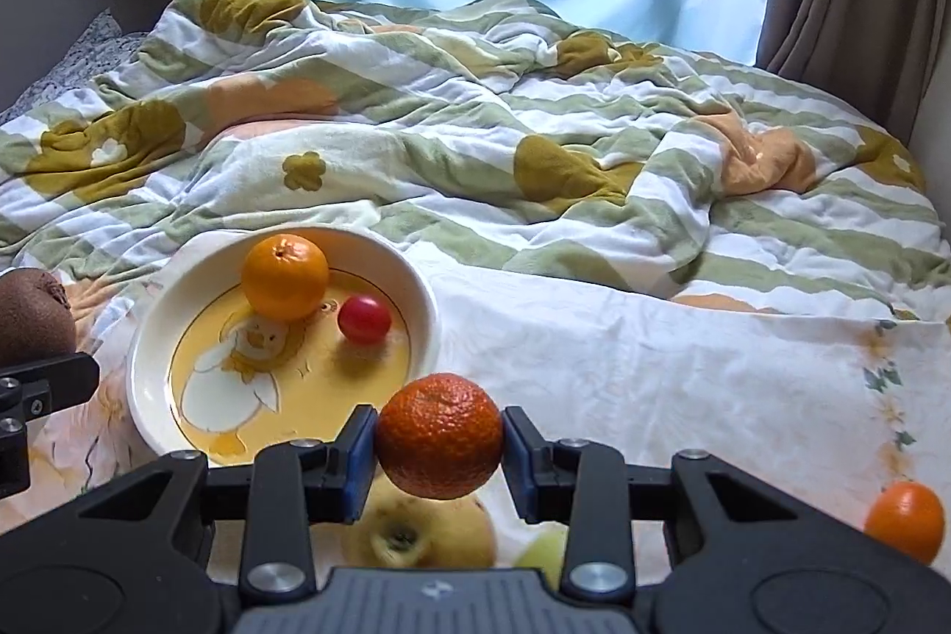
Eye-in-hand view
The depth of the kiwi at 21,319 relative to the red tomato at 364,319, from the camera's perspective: closer.
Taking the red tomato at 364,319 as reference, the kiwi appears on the left side in the photo.
